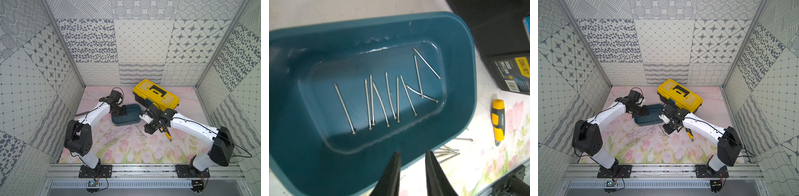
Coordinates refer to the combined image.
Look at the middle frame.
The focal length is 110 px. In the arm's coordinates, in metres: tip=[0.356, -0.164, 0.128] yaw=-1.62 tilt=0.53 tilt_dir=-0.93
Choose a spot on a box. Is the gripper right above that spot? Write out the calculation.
Box: pixel (460, 110)
Where the gripper would land: (388, 118)
Offset right in the picture: about 0.121 m
Offset up in the picture: about 0.010 m
Picture right, in the arm's axes = (cos(yaw), sin(yaw)) = (cos(-1.62), sin(-1.62)) = (-0.049, -0.999)
Picture up, in the arm's axes = (-sin(yaw), cos(yaw)) = (0.999, -0.049)
Move = offset right * picture right + offset up * picture up = 0.121 * (-0.049, -0.999) + 0.010 * (0.999, -0.049) = (0.004, -0.121) m
Target = tip + move = (0.356, -0.164) + (0.004, -0.121) = (0.360, -0.285) m
Length of the move = sqrt(0.004^2 + (-0.121)^2) = 0.121 m
Lined up (within 0.02 m)? 0.121 >= 0.02, so no
